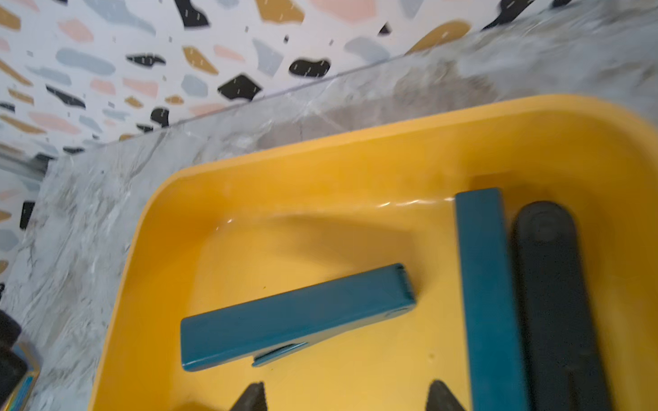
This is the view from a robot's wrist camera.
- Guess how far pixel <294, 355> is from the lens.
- About 23.6 cm.
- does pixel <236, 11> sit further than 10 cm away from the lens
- Yes.
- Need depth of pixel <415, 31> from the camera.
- About 29.2 cm.
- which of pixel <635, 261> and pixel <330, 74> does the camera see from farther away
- Pixel <330, 74>.
